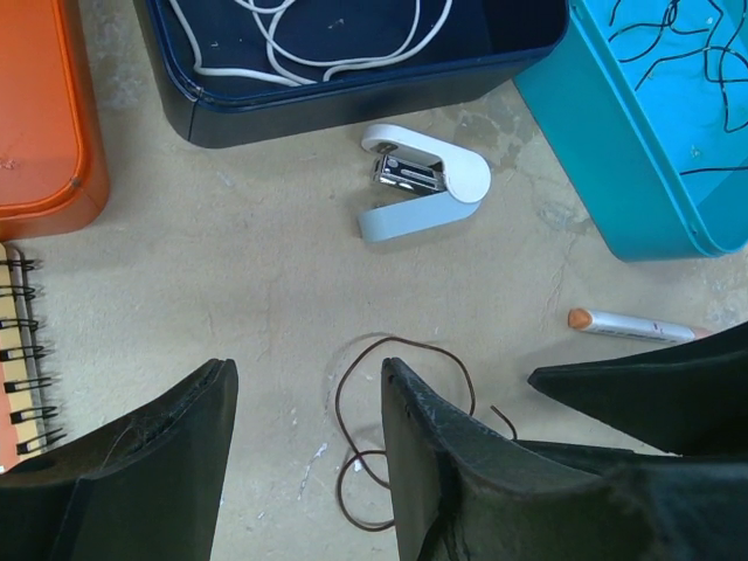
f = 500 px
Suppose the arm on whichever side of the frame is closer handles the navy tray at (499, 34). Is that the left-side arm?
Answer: No
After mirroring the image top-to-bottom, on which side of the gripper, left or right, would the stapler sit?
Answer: Right
